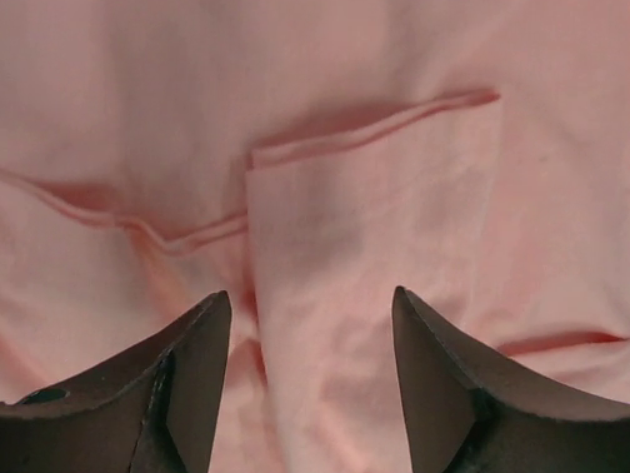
nearest pick (pixel x=435, y=439, pixel x=589, y=48)	pixel x=435, y=439
nearest pick (pixel x=0, y=108, pixel x=250, y=379)	pixel x=0, y=108
nearest pick (pixel x=168, y=348, pixel x=581, y=227)	pixel x=168, y=348
d(pixel x=435, y=439, pixel x=589, y=48)	16 cm
pixel x=168, y=348 ↔ pixel x=470, y=200 distance	14 cm
pixel x=470, y=200 depth from viewpoint	20 cm
